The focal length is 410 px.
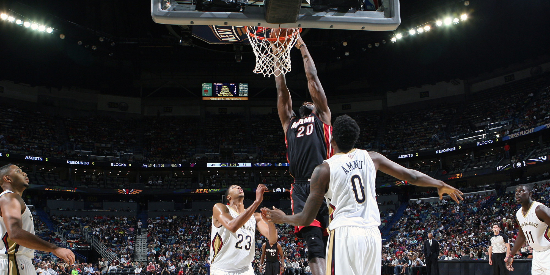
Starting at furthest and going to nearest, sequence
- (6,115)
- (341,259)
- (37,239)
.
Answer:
(6,115), (37,239), (341,259)

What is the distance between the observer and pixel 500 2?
25203 mm

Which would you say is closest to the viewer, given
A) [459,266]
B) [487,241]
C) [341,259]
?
[341,259]

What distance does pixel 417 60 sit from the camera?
107ft

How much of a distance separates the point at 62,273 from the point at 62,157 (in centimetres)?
1469

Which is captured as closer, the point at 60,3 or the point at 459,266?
the point at 459,266

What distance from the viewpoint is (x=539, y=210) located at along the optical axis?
6238mm

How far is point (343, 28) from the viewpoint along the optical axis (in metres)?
5.10

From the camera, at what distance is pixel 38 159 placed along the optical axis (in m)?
28.7

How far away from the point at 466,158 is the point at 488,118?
378 cm

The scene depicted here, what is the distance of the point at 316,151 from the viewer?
461 centimetres

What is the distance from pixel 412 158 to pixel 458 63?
26.8ft

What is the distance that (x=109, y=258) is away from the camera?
979 inches

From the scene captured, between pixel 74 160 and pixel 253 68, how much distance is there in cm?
1587

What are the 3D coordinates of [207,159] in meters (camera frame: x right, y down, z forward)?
(-5.61, 1.79, 34.16)

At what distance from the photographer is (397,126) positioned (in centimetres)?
3491

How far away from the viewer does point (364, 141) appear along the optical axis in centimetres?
3547

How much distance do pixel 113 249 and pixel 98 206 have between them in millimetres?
7007

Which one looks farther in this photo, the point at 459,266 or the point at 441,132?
the point at 441,132

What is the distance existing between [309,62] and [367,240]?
102 inches

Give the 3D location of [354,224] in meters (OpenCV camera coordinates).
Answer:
(0.62, 0.68, 3.24)

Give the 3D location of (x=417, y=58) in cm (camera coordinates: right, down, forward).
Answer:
(1122, -619, 3244)

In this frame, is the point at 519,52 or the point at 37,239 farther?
the point at 519,52
